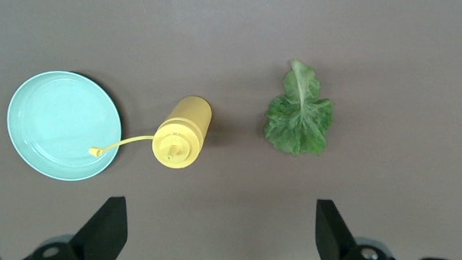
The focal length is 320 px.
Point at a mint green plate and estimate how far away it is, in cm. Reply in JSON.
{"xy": [62, 114], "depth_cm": 57.2}
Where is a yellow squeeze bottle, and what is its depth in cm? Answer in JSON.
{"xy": [180, 137], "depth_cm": 40.1}
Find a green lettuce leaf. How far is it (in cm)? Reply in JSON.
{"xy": [300, 118], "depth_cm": 55.4}
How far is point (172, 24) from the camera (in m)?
0.54
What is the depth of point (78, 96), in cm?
56.4
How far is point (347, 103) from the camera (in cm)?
56.8
